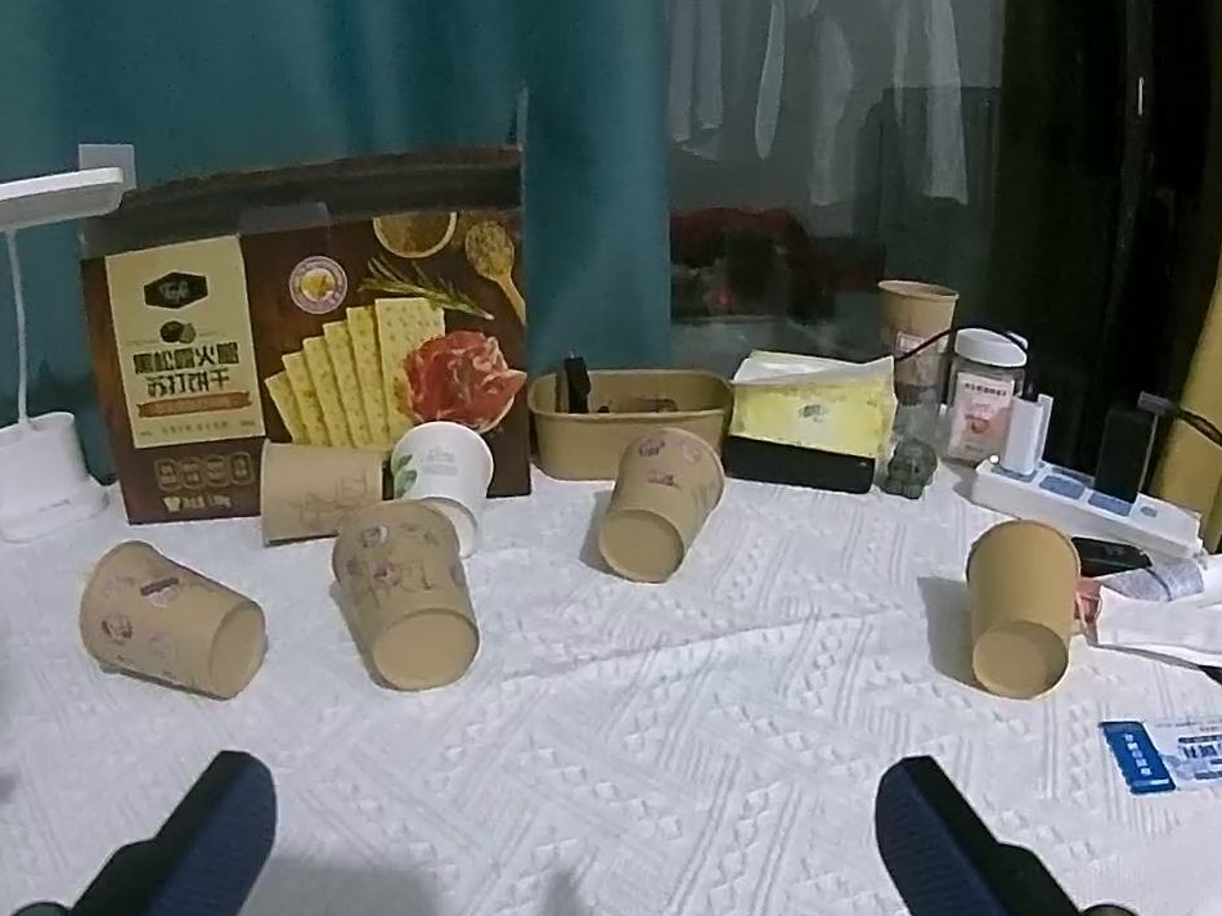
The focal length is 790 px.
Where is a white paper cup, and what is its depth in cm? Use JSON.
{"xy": [440, 459], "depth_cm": 51.4}
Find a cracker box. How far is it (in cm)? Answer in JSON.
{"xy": [340, 302], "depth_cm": 51.5}
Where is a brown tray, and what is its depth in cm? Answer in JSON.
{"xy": [575, 443], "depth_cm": 60.8}
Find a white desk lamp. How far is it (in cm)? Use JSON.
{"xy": [40, 489], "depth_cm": 56.0}
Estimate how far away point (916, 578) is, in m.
0.47
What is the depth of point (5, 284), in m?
0.55
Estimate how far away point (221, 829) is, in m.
0.09
